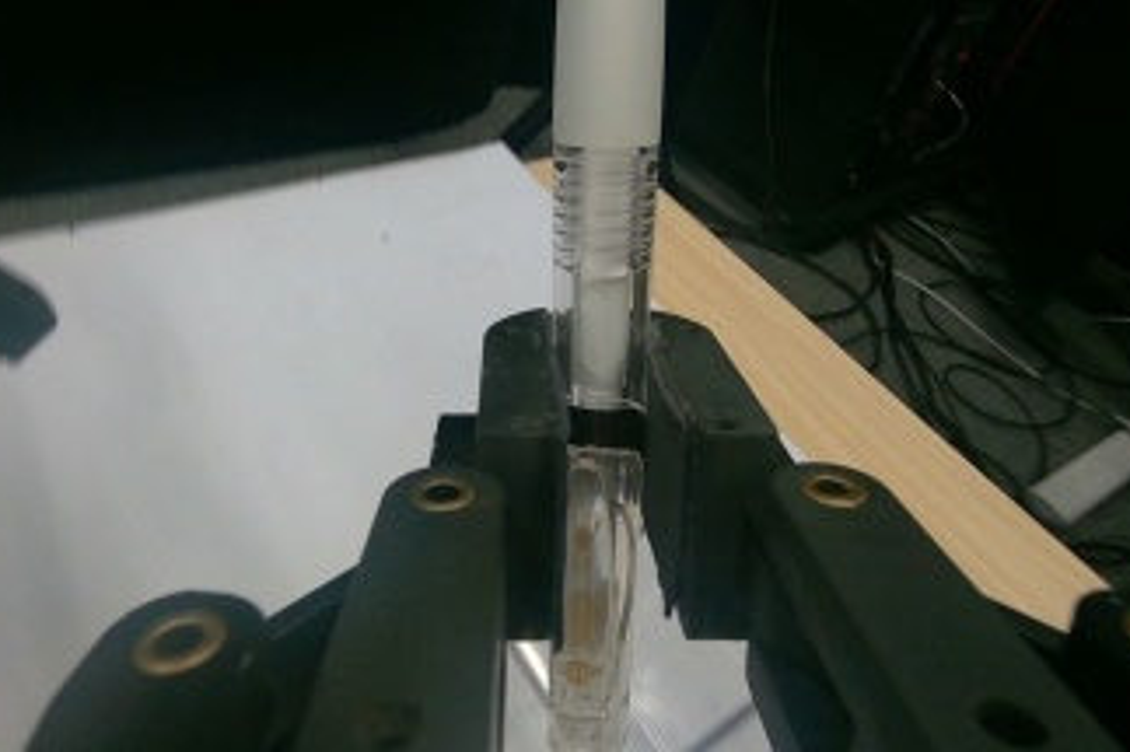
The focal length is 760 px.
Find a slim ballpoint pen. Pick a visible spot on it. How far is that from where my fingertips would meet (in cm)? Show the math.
Where the fingertips would meet: pixel (583, 375), depth ≈ 11.2 cm
Slim ballpoint pen: pixel (610, 1), depth ≈ 8.7 cm
Ahead = object depth − fingertip depth = 8.7 − 11.2 = -2.5 cm
Right of the fingertips ≈ 0.1 cm
Down from the fingertips ≈ -4.4 cm
Total distance = √(ahead² + right² + down²) = √((-2.5)² + 0.1² + (-4.4)²) = 5.1 cm
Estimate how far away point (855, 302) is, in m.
1.44
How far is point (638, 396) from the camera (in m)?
0.09
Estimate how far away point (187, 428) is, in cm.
29.7
